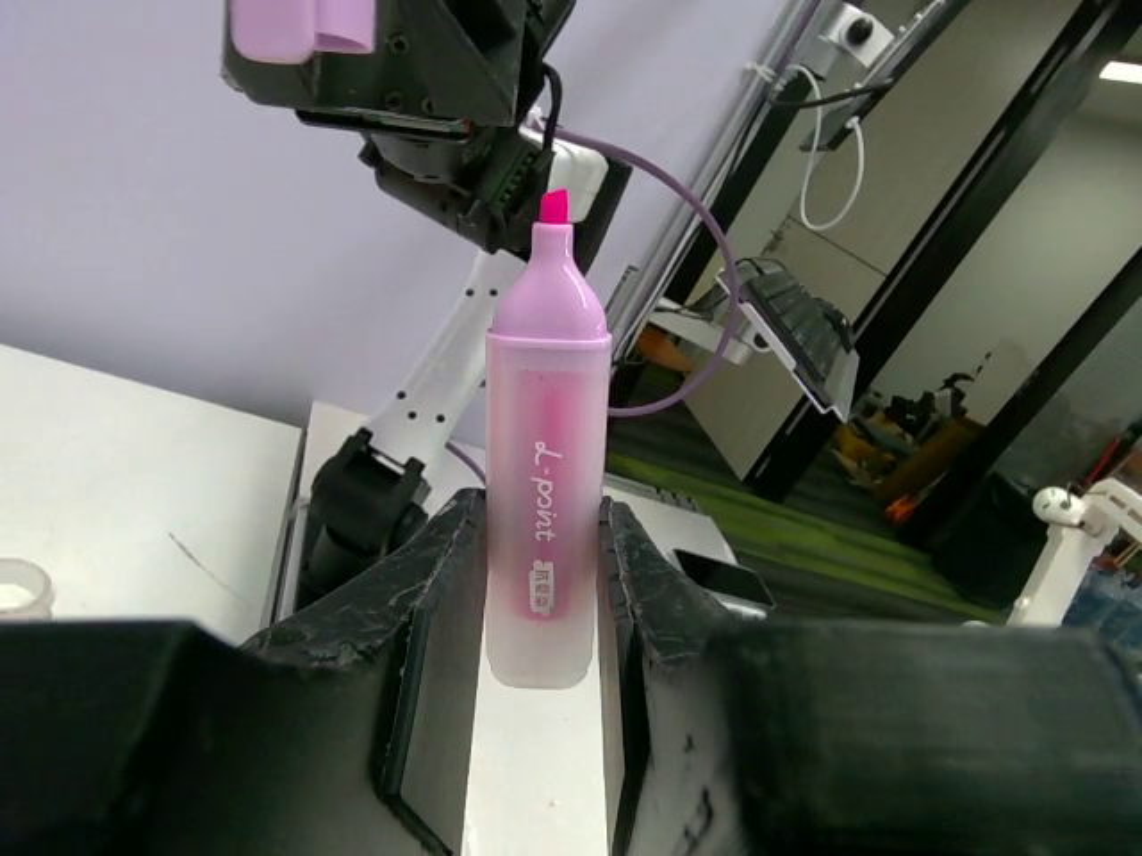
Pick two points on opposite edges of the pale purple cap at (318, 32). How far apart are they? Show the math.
Real span ~ 2.3 cm
Edge pixels: (231, 32), (373, 32)
Apparent span = 373 - 231 = 142 px
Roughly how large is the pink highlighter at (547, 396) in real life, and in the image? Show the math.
Real span ~ 10.1 cm
Edge pixels: (546, 687), (549, 193)
Apparent span = sqrt((549 - 546)**2 + (687 - 193)**2) = 494 px
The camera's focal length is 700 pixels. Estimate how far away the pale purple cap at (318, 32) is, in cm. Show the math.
Depth = focal length * real span / apparent span = 700 * 2.3 / 142 = 11.3 cm
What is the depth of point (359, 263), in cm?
74.8
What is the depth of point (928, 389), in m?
4.133
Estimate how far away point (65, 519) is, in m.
0.542
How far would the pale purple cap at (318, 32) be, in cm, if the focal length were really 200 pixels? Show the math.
Depth = focal length * real span / apparent span = 200 * 2.3 / 142 = 3.2 cm
